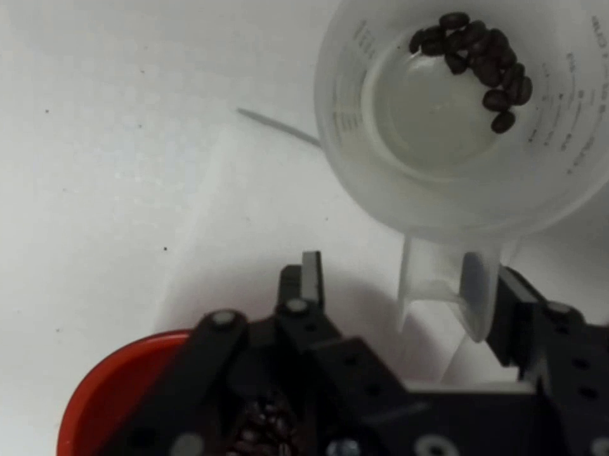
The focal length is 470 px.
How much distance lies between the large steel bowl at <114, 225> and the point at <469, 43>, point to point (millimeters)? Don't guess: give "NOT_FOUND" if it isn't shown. NOT_FOUND
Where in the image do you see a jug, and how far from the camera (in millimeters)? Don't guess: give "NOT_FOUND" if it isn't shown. <433, 126>, 207 mm
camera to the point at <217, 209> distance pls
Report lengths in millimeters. 242 mm
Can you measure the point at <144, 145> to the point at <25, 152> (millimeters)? 72 mm
